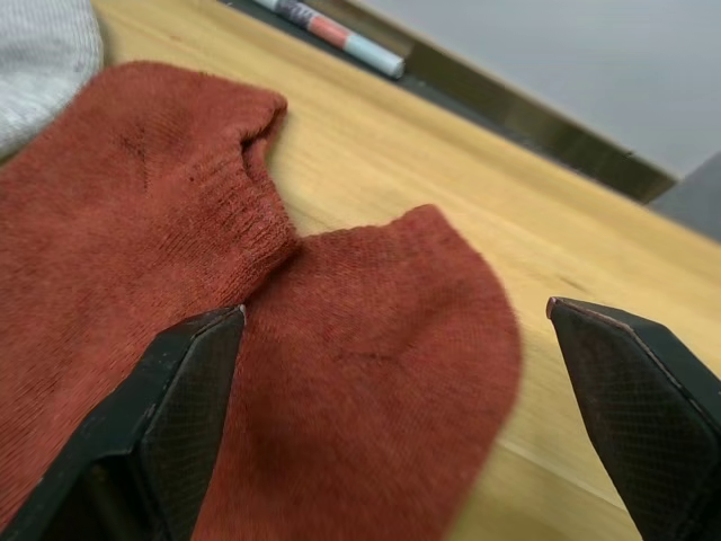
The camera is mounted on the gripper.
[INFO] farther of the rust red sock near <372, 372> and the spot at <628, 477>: The rust red sock near <372, 372>.
